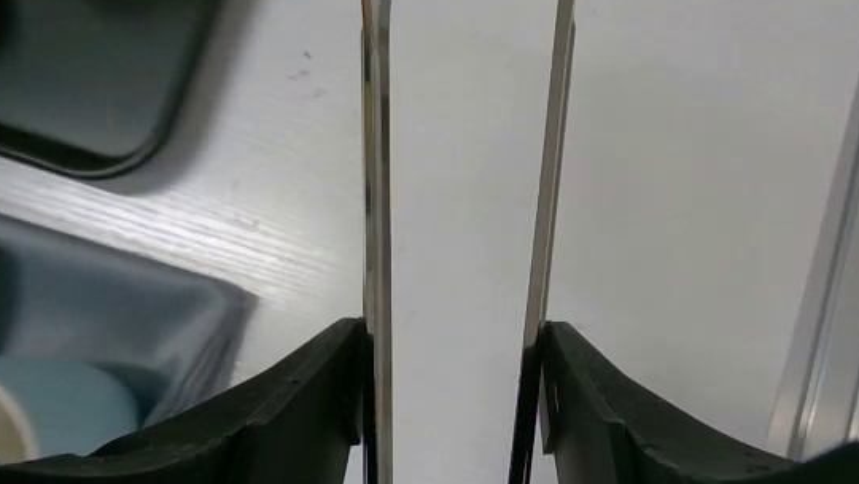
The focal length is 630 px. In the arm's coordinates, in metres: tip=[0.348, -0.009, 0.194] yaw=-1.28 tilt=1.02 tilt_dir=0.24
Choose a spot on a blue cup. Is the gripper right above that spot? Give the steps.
Blue cup: pixel (23, 409)
Spot straight below the gripper: (441, 342)
Error right in the picture ≈ -0.140 m
Error up in the picture ≈ -0.025 m
Picture right, in the arm's axes = (cos(yaw), sin(yaw)) = (cos(-1.28), sin(-1.28)) = (0.287, -0.958)
Picture up, in the arm's axes = (-sin(yaw), cos(yaw)) = (0.958, 0.287)
Move = error right × picture right + error up × picture up = -0.140 × (0.287, -0.958) + (-0.025) × (0.958, 0.287) = (-0.064, 0.127) m
New position = tip + move = (0.348, -0.009) + (-0.064, 0.127) = (0.284, 0.118) m
Distance to move = √((-0.064)² + 0.127²) = 0.142 m
Lined up (within 0.02 m)? 0.142 ≥ 0.02, so no
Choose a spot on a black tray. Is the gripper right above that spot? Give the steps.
Black tray: pixel (72, 88)
Spot straight below the gripper: (441, 342)
Error right in the picture ≈ -0.192 m
Error up in the picture ≈ 0.127 m
Picture right, in the arm's axes = (cos(yaw), sin(yaw)) = (cos(-1.28), sin(-1.28)) = (0.287, -0.958)
Picture up, in the arm's axes = (-sin(yaw), cos(yaw)) = (0.958, 0.287)
Move = error right × picture right + error up × picture up = -0.192 × (0.287, -0.958) + 0.127 × (0.958, 0.287) = (0.067, 0.220) m
New position = tip + move = (0.348, -0.009) + (0.067, 0.220) = (0.415, 0.211) m
Distance to move = √(0.067² + 0.220²) = 0.230 m
Lined up (within 0.02 m)? 0.230 ≥ 0.02, so no
